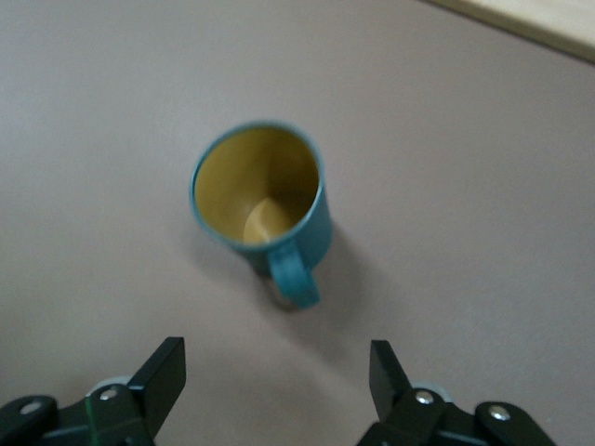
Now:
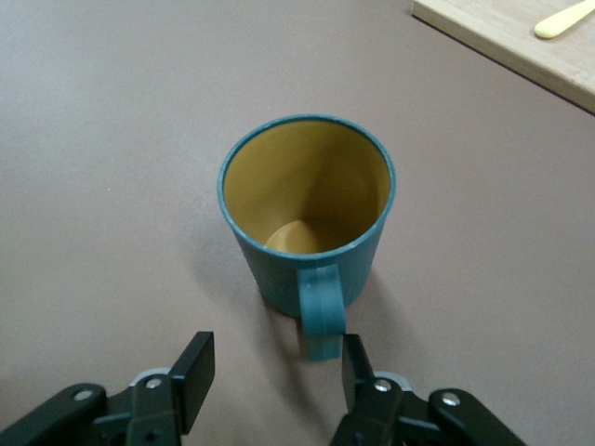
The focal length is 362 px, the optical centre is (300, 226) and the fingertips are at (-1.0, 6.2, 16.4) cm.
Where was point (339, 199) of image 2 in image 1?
[294, 175]
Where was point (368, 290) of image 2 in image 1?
[337, 242]
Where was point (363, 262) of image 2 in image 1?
[321, 227]
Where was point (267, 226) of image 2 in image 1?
[242, 209]
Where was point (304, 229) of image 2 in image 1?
[273, 204]
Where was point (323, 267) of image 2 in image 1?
[283, 247]
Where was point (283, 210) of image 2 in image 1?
[251, 195]
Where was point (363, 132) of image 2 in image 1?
[290, 131]
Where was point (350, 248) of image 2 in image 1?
[301, 226]
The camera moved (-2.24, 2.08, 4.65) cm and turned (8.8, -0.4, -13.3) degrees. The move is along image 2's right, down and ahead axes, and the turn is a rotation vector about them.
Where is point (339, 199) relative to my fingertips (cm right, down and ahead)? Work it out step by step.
Match in image 1: (294, 175)
Lens distortion: small
Corrected for the turn = (294, 175) rotated by (-8.8, 0.4, 13.3) degrees = (302, 231)
Shift in x = 302 - 339 = -37 px
Pixels from centre = 302 - 300 = 2 px
Depth = (focal length · move right - pixels from centre · move ahead) / shift = (362 · (-2.24) - 2 · 4.65) / (-37) = (-810.88 - 9.3) / (-37) = -820.18 / (-37) = 22.2 cm
Right of the camera = (x - centre x) · depth / focal length = (339 - 300) · 22.2 / 362 = 2.4 cm
Down from the camera = (y - centre y) · depth / focal length = (199 - 226) · 22.2 / 362 = -1.7 cm
From the fingertips = (right, down, depth) - fingertips = (2.4, -1.7, 22.2) - (-1.0, 6.2, 16.4) = (3.4, -7.9, 5.8) cm
If I closed now, would that point be between the fingertips? no
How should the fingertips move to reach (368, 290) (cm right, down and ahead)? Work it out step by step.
Match in image 1: (337, 242)
Lens distortion: small
Corrected for the turn = (337, 242) rotated by (-8.8, 0.4, 13.3) degrees = (329, 307)
Shift in x = 329 - 368 = -39 px
Pixels from centre = 329 - 300 = 29 px
Depth = (focal length · move right - pixels from centre · move ahead) / shift = (362 · (-2.24) - 29 · 4.65) / (-39) = (-810.88 - 134.85) / (-39) = -945.73 / (-39) = 24.2 cm
Right of the camera = (x - centre x) · depth / focal length = (368 - 300) · 24.2 / 362 = 4.5 cm
Down from the camera = (y - centre y) · depth / focal length = (290 - 226) · 24.2 / 362 = 4.3 cm
From the fingertips = (right, down, depth) - fingertips = (4.5, 4.3, 24.2) - (-1.0, 6.2, 16.4) = (5.5, -1.9, 7.8) cm
If I closed now, would that point be between the fingertips? no
